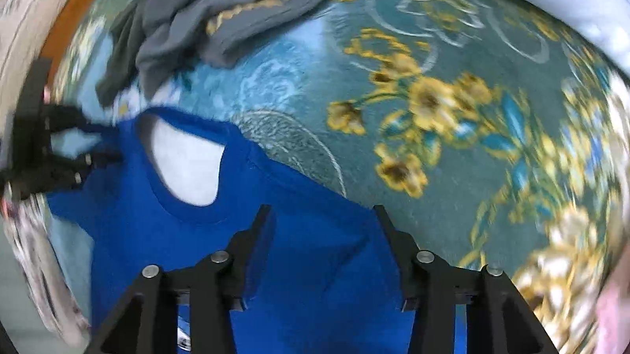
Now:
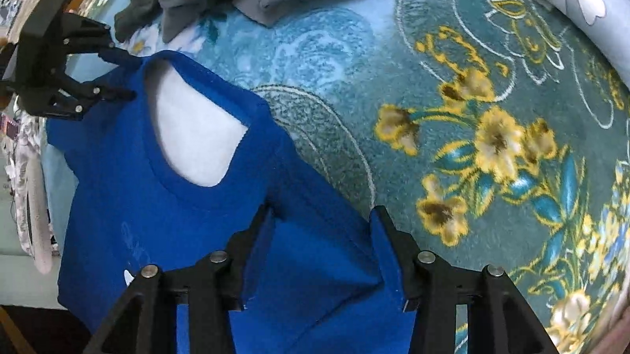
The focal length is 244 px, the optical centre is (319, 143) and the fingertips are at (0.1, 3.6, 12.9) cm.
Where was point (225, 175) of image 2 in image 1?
[218, 191]
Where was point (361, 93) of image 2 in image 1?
[311, 99]
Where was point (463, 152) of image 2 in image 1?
[403, 119]
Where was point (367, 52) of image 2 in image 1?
[309, 67]
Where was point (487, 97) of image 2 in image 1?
[413, 71]
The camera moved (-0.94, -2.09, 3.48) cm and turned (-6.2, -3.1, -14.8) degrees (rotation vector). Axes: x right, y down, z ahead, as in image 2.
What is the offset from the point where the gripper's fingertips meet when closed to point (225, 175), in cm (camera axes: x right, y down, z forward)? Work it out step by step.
Same point in image 1: (218, 191)
Lens distortion: small
Corrected for the turn = (218, 191) rotated by (6.2, 3.1, 14.8) degrees = (229, 139)
Parallax in y = 139 − 175 = -36 px
Pixels from centre = 139 − 143 = -4 px
Depth = (focal length × move down − pixels from centre × move ahead) / parallax = (244 × (-2.09) − (-4) × 3.48) / (-36) = (-509.96 − (-13.92)) / (-36) = -496.04 / (-36) = 13.8 cm
Right of the camera ≈ -5.7 cm
Down from the camera ≈ 1.9 cm
Offset = (right, down, depth) − fingertips = (-5.7, 1.9, 13.8) − (0.1, 3.6, 12.9) = (-5.8, -1.7, 0.9) cm
Between the fingers? no
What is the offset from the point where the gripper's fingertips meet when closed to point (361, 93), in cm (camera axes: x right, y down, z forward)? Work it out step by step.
Same point in image 1: (311, 99)
Lens distortion: small
Corrected for the turn = (311, 99) rotated by (6.2, 3.1, 14.8) degrees = (339, 72)
Parallax in x = 339 − 361 = -22 px
Pixels from centre = 339 − 319 = 20 px
Depth = (focal length × move right − pixels from centre × move ahead) / parallax = (244 × (-0.94) − 20 × 3.48) / (-22) = (-229.36 − 69.6) / (-22) = -298.96 / (-22) = 13.6 cm
Right of the camera = (x − centre x) × depth / focal length = (361 − 319) × 13.6 / 244 = 2.3 cm
Down from the camera = (y − centre y) × depth / focal length = (93 − 143) × 13.6 / 244 = -2.8 cm
Offset = (right, down, depth) − fingertips = (2.3, -2.8, 13.6) − (0.1, 3.6, 12.9) = (2.2, -6.4, 0.7) cm
Between the fingers? no
